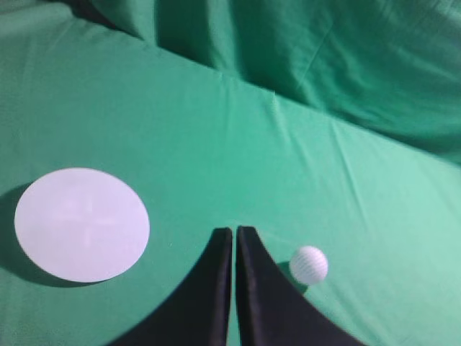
What forward distance along the tool axis separates the fingertips from the round white plate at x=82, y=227? No need to be exact.
18 cm along the approach axis.
gripper has to go left to reach the round white plate? (Y/N)
Y.
up or down, gripper frame, gripper line to the white dimpled ball, how far
No need to be exact.
Jog 16 cm down.
which way to nudge the arm for the white dimpled ball, left or right
right
